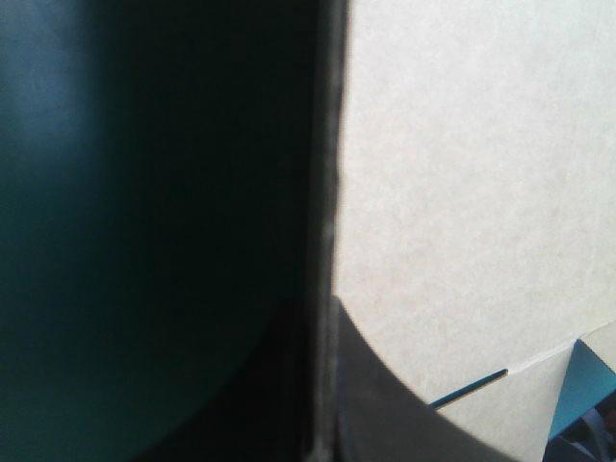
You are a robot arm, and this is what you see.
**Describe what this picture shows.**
It is a close-up in which a dark, blurry object fills the left side, next to a pale, plain surface on the right.

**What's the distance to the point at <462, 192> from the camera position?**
18.2 cm.

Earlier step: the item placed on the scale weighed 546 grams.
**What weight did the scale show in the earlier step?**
546 grams

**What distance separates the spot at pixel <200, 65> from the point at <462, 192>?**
They're about 11.2 cm apart.

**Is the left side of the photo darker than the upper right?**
Yes, it is darker.

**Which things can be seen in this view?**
A large dark teal surface with a blurry black edge, a pale flat surface with a dark slit, and a bit of teal and dark blue material in a corner.

